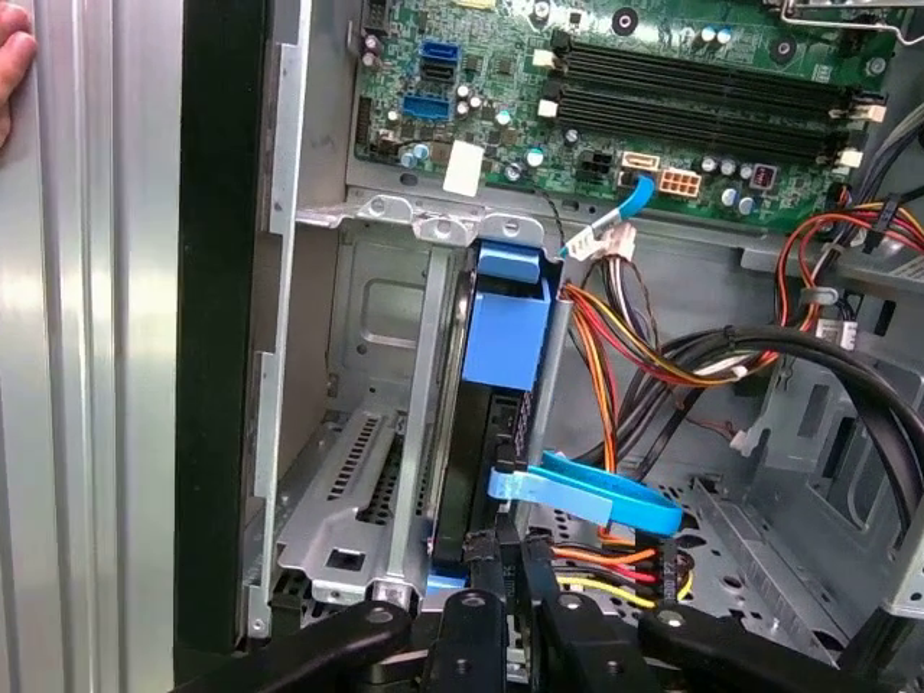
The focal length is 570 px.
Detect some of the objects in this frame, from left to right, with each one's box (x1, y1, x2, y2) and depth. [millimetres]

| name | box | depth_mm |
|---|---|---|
| metal computer case | [241, 1, 924, 661] | 322 |
| green motherboard | [355, 0, 895, 232] | 270 |
| blue cable | [488, 452, 683, 536] | 163 |
| black RAM slot | [553, 35, 858, 118] | 266 |
| black RAM slot | [557, 88, 847, 163] | 272 |
| blue cable | [618, 176, 655, 221] | 246 |
| black cable bundle | [619, 326, 924, 528] | 210 |

